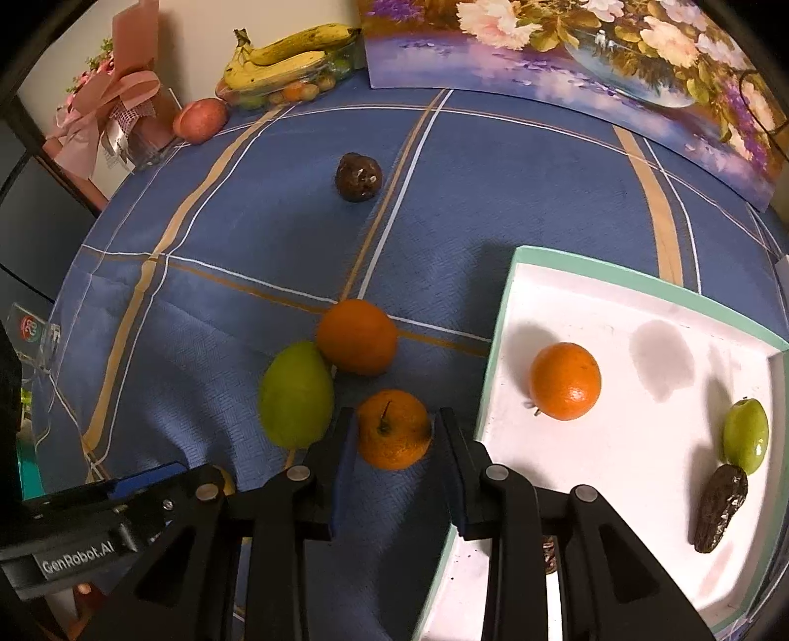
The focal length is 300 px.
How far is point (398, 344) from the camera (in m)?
0.155
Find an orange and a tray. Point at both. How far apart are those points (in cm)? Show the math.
Orange: pixel (395, 432), depth ≈ 11.3 cm
Tray: pixel (639, 442), depth ≈ 11.2 cm
Gap in the image plane ≈ 13.0 cm
Depth gap = 11.3 - 11.2 = 0.1 cm
Total distance = √(gap in the image plane² + depth gap²) = √(13.0² + 0.1²) = 13.0 cm
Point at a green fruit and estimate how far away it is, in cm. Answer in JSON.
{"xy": [297, 390], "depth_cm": 12.3}
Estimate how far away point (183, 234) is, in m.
0.223
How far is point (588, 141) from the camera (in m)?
0.188
